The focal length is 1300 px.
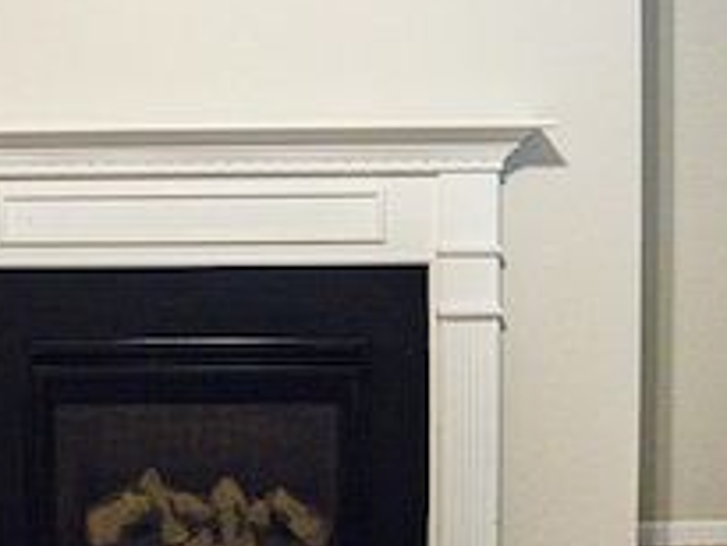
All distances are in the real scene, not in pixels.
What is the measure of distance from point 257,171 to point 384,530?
0.85 m

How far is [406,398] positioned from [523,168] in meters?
0.58

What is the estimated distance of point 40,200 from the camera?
2.79m

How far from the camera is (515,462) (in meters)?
3.08

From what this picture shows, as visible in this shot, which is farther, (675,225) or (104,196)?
(675,225)

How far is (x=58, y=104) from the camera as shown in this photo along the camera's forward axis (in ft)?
9.36

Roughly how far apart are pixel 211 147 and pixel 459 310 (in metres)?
0.65

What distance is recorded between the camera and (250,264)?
2.86 metres

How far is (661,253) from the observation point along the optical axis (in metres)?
3.76

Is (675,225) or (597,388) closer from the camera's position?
(597,388)

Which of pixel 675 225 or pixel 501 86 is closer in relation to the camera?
pixel 501 86

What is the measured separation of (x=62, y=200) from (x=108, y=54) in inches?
13.7

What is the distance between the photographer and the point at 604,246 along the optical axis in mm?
3040

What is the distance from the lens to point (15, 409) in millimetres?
2850

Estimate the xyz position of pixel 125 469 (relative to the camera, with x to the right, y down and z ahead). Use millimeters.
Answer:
(-538, 443, 2914)

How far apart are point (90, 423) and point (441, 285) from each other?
0.84 m

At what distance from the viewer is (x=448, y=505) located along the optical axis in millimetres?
2952

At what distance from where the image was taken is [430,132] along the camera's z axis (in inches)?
110

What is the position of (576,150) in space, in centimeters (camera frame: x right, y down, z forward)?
(47, -28, 300)

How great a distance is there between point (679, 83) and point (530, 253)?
96 cm

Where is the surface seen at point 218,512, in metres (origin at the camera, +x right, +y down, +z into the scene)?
(-0.33, 0.54, 2.95)
